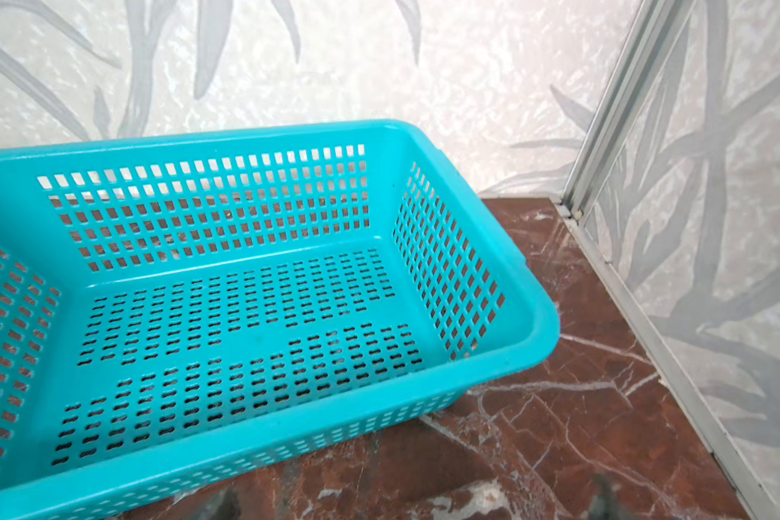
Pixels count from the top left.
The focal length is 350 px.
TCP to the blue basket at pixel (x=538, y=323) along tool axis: 0.102 m
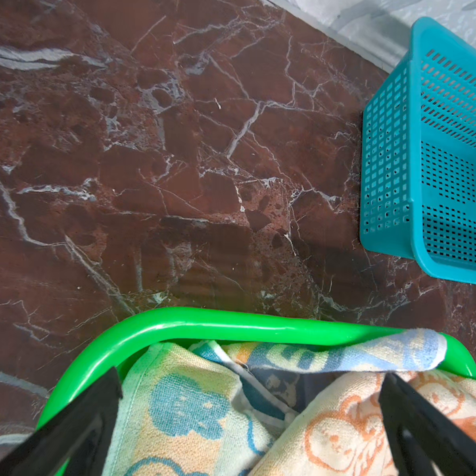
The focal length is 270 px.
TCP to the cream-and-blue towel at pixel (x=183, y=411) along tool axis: 0.063 m
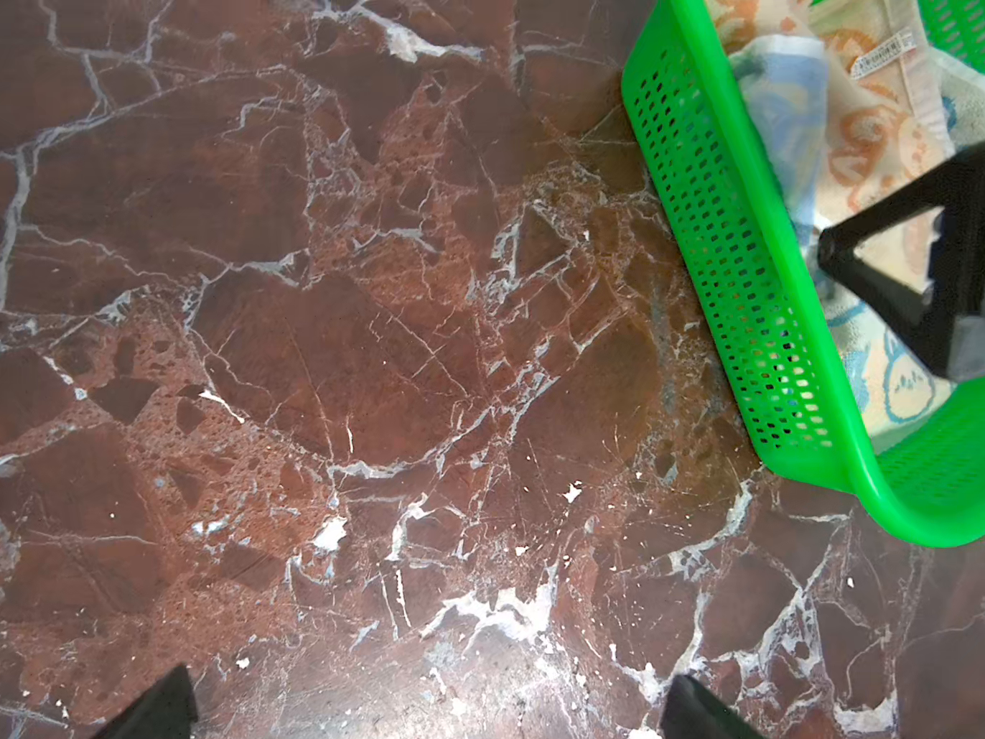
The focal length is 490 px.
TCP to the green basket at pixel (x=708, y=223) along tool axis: 0.262 m
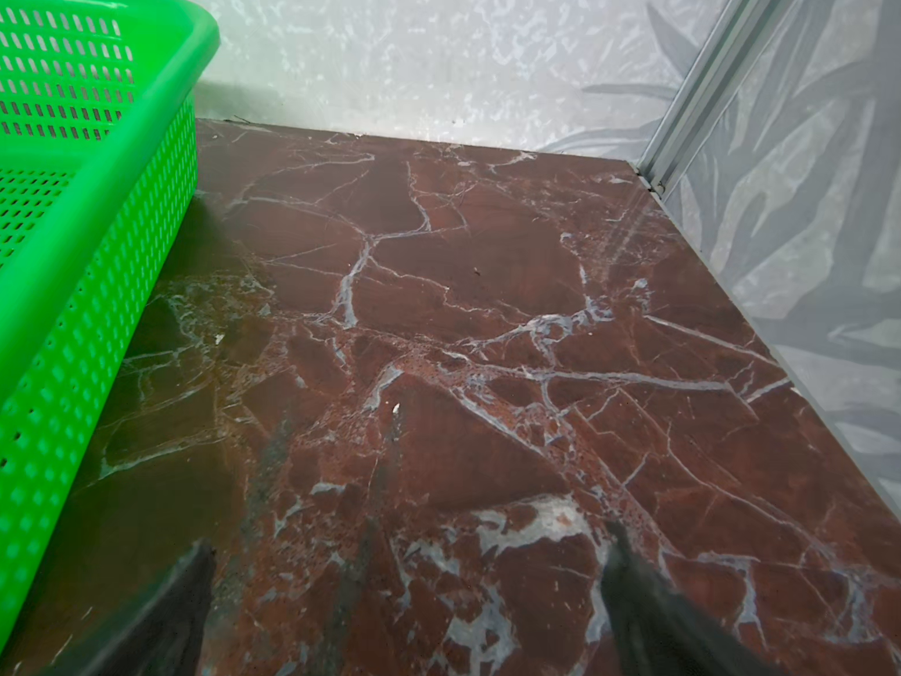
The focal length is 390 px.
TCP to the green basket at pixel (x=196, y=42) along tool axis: 0.189 m
